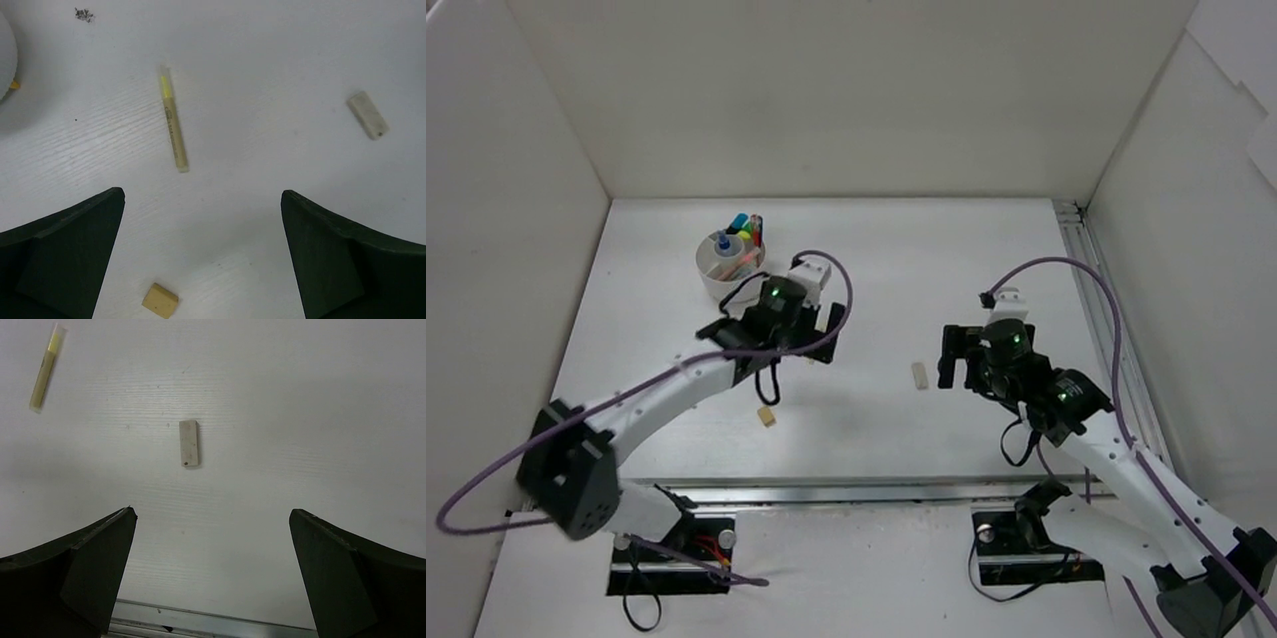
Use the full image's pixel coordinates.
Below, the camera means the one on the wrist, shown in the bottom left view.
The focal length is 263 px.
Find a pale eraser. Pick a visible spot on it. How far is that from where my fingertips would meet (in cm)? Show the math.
Where the fingertips would meet: pixel (210, 514), depth: about 14.9 cm
Pale eraser: pixel (189, 443), depth: about 30.9 cm
Forward = object depth - fingertip depth = 30.9 - 14.9 = 16.0 cm
Right of the fingertips: about -2.5 cm
Down from the fingertips: about -6.1 cm
Distance = sqrt(forward^2 + right^2 + down^2) = sqrt(16.0^2 + (-2.5)^2 + (-6.1)^2) = 17.3 cm
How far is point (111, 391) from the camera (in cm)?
33.4
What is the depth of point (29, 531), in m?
0.345
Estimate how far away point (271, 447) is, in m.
0.301
